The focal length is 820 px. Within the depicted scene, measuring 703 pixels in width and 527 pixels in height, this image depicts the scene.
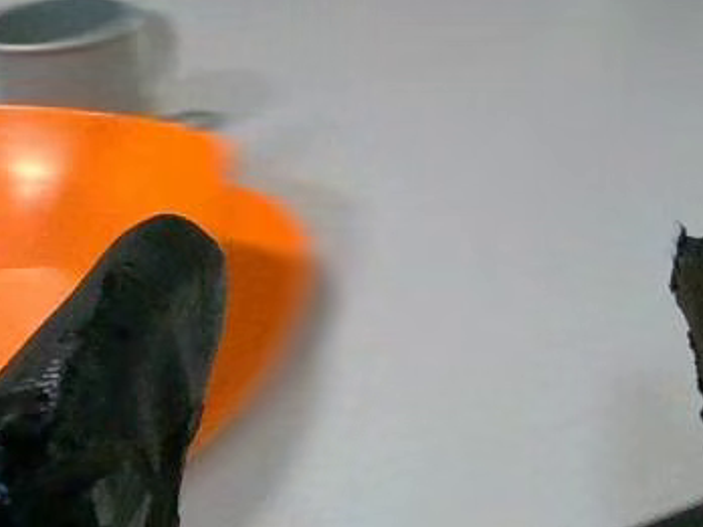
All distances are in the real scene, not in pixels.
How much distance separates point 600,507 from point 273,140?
27.1 cm

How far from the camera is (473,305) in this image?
1.056 feet

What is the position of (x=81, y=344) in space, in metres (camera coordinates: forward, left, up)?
(0.070, 0.022, -0.007)

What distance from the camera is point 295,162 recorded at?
424 millimetres

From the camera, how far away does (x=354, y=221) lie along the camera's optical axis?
37.4 centimetres

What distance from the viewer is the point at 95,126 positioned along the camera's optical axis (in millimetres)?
339

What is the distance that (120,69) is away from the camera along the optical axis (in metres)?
0.374

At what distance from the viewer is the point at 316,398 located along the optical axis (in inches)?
11.26

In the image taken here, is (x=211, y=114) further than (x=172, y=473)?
Yes

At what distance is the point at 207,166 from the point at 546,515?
16.8cm

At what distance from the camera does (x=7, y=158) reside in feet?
1.112

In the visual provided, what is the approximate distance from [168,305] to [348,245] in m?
0.276

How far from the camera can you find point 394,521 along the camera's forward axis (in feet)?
0.812

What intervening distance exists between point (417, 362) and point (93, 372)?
0.770ft

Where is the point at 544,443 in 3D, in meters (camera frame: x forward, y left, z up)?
(0.268, -0.062, -0.058)

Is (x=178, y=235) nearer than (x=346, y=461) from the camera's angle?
Yes

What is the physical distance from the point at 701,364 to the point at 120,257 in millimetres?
66

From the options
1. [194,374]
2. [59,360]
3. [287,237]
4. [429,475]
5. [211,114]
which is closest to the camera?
[59,360]

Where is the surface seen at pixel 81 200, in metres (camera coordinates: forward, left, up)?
(0.338, 0.109, 0.026)

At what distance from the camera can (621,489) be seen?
252mm

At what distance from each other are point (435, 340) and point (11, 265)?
17.3cm

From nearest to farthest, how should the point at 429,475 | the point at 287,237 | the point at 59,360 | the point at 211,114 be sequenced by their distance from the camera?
the point at 59,360 → the point at 429,475 → the point at 287,237 → the point at 211,114

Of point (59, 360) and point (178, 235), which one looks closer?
point (59, 360)
